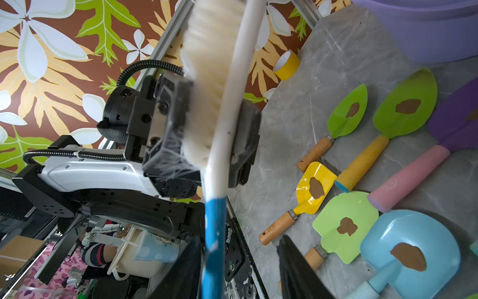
The gripper is lined up with the white brush located at (221,33) once it moves 0.8 centimetres left and 9.7 centimetres up.
Measured along the approach axis, the fingertips are short of the brown soil blob located at (405,252) by 6.4 centimetres.
The horizontal offset in the image from the tool tip to the blue handle located at (213,274) is 1.1 centimetres left.
For the fingertips to be even with the white brush located at (221,33), the arm must advance 2.4 centimetres.
Measured sideways from the fingers, the position of the brown soil blob located at (405,252) is 19.6 centimetres right.
In camera coordinates, the blue handle located at (213,274) has a depth of 6.9 centimetres.
